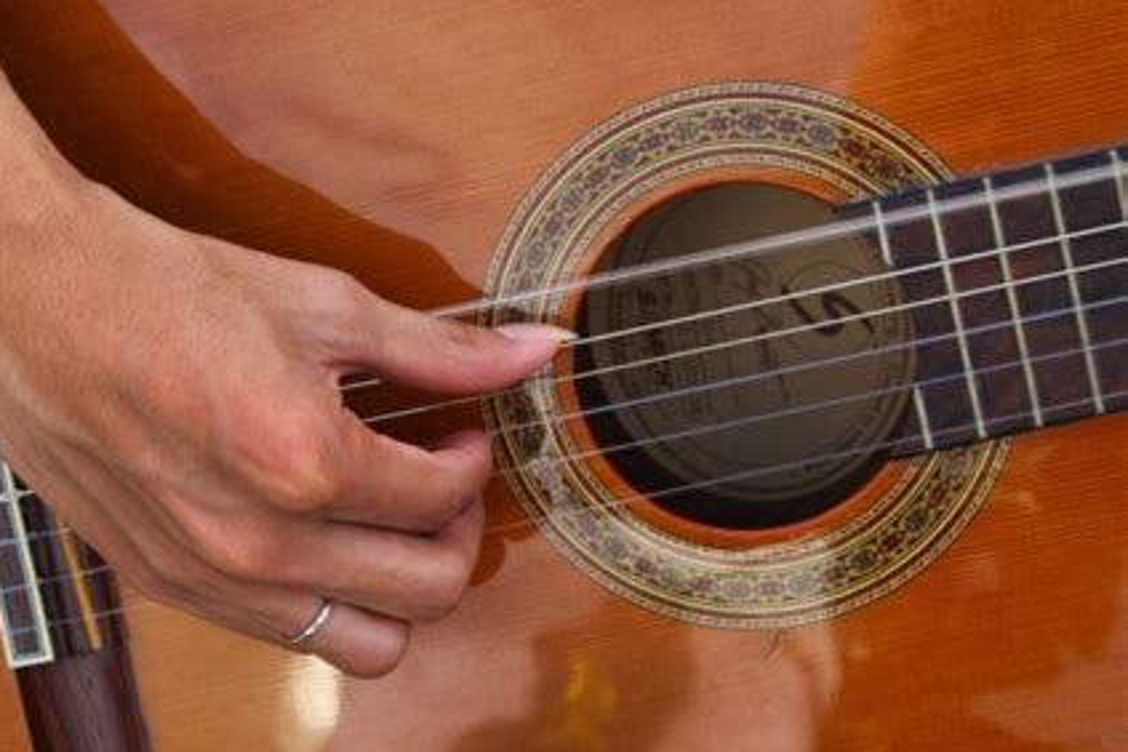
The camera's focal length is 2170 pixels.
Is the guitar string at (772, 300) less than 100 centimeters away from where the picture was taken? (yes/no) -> Yes
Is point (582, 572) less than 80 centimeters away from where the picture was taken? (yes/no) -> Yes
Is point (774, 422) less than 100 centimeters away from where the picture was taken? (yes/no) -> Yes
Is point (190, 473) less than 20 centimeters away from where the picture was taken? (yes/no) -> No
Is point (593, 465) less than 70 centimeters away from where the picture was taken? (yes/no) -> Yes
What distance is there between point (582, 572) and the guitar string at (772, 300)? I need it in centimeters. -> Close to 8.5 centimeters.
